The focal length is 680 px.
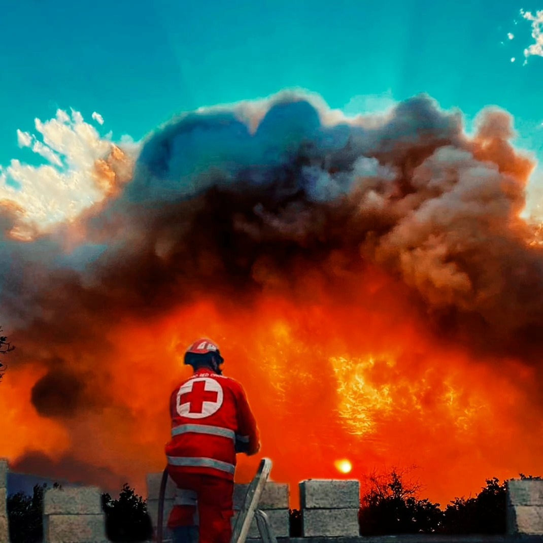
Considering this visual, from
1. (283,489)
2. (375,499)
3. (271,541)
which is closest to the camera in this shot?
(271,541)

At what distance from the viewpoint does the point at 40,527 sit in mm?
29797

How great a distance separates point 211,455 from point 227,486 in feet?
1.24

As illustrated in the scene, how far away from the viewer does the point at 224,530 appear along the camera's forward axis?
7113mm

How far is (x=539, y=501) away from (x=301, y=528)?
127 inches

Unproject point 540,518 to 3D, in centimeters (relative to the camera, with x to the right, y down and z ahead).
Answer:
(356, 327, 905)

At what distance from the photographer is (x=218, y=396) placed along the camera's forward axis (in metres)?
7.47

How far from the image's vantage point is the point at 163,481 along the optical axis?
7.59 metres

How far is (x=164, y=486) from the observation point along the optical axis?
7594 mm

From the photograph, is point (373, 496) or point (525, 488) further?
point (373, 496)

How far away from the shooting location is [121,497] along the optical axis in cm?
3794

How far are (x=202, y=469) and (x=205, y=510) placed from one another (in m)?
0.46

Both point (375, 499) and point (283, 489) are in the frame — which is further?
point (375, 499)

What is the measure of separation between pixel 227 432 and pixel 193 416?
0.40 m

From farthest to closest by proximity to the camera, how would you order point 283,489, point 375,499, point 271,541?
point 375,499, point 283,489, point 271,541

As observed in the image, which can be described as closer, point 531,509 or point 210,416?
point 210,416

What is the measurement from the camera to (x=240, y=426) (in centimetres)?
759

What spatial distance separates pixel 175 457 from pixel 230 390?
3.00 ft

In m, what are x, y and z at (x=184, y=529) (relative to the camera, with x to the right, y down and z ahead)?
(-0.97, 2.87, 7.61)

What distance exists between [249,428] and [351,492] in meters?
1.84

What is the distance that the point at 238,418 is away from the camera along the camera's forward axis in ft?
24.8

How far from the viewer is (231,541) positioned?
6582 mm

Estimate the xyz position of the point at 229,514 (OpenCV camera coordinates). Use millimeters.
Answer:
(-444, 2579, 7246)
